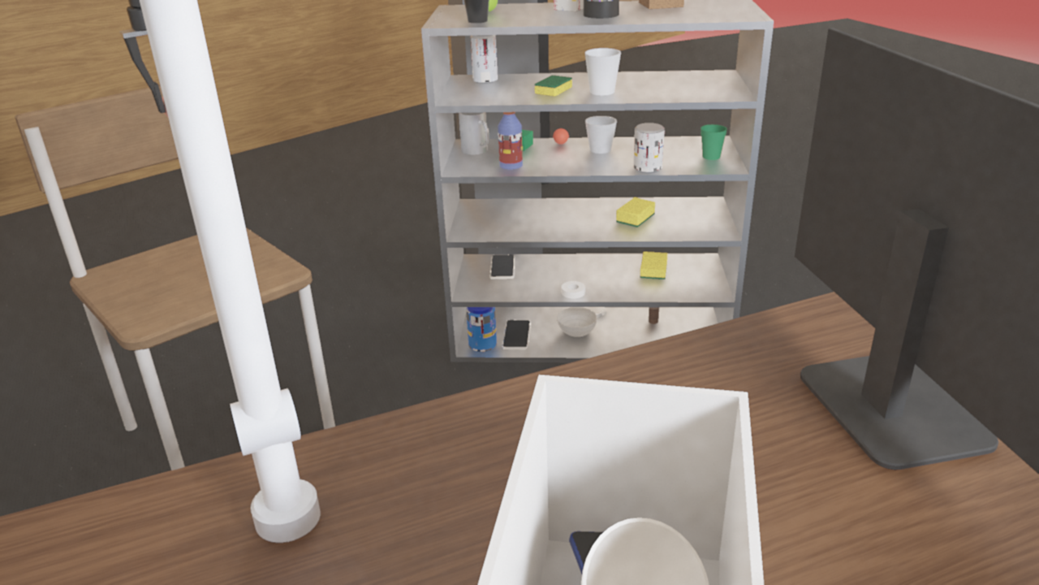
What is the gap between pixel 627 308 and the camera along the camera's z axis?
8.520 ft

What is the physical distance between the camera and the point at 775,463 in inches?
39.79

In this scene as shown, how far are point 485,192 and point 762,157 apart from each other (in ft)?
5.472

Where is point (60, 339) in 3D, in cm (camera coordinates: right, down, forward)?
(-144.5, 14.7, 257.6)

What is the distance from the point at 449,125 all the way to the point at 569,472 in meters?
1.559

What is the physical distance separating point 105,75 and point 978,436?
11.902 ft

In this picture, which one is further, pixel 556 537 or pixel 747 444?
pixel 556 537

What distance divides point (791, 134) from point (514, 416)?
132.33 inches

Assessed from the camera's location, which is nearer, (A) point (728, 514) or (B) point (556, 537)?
(A) point (728, 514)

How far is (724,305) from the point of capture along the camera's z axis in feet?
7.385

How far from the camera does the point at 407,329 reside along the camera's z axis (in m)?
2.561

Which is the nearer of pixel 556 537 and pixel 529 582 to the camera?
pixel 529 582

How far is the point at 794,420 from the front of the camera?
1.082 metres

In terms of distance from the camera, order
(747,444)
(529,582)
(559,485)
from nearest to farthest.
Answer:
1. (747,444)
2. (529,582)
3. (559,485)

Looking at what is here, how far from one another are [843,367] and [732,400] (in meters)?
0.470

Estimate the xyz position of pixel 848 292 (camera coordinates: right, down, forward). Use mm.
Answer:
(465, -1, 1156)

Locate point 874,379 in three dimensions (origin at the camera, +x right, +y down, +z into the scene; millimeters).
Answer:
(466, 113, 1074)

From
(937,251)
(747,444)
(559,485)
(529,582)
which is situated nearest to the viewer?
(747,444)

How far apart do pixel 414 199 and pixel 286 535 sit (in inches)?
104.31

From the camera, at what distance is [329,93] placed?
4288 millimetres

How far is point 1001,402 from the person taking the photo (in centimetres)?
89.0

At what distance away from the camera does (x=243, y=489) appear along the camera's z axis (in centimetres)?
100.0

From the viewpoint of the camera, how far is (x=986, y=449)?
100.7cm
